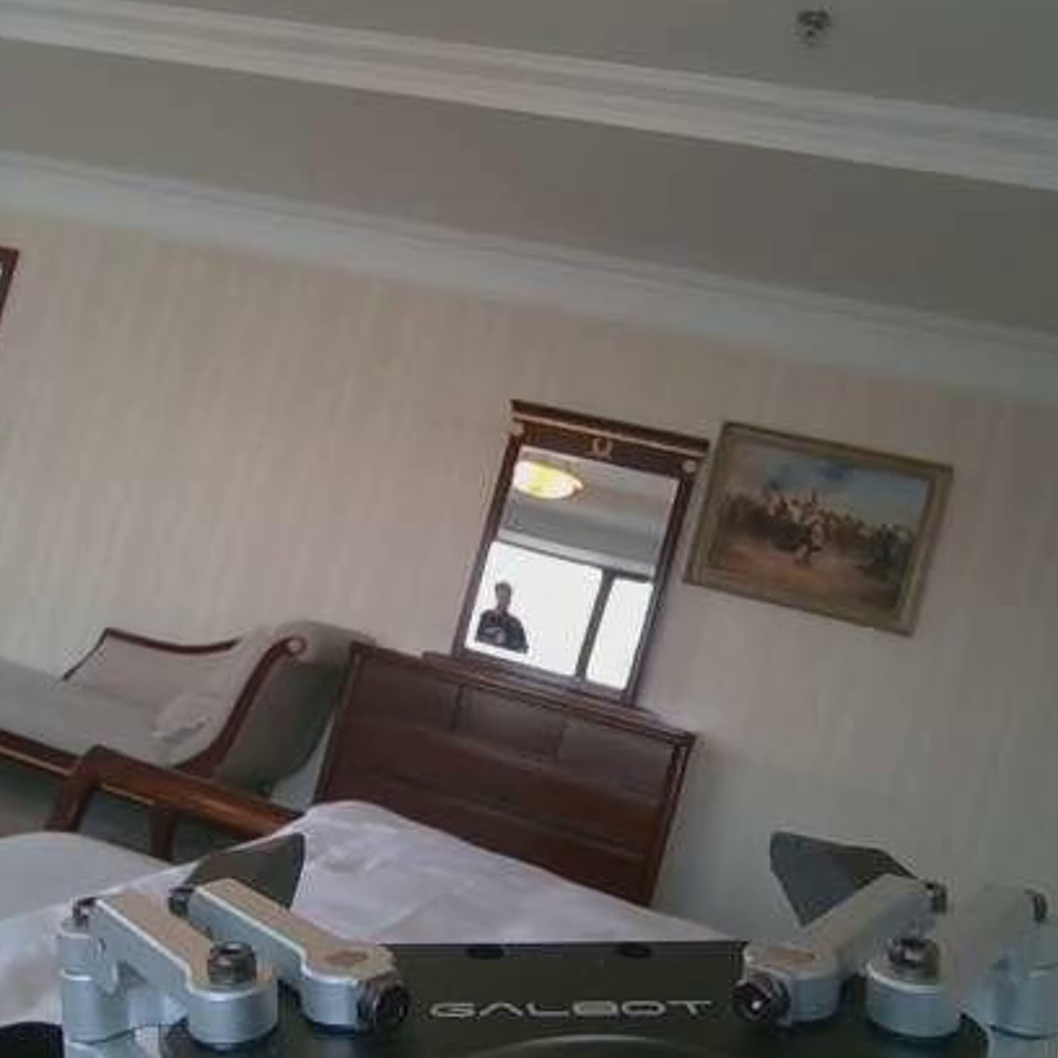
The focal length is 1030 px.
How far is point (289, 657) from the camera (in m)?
3.183
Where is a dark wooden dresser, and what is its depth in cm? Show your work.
Location: (564, 781)
Edge pixels: (336, 722), (673, 816)
Apparent size = √((673 − 336)² + (816 − 722)²) = 350 px
Actual size ≈ 112.7 cm
Distance from the camera = focal length × actual size / apparent size = 1030 × 112.7 / 350 = 331.7 cm
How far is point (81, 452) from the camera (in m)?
4.163
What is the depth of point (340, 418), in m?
3.960
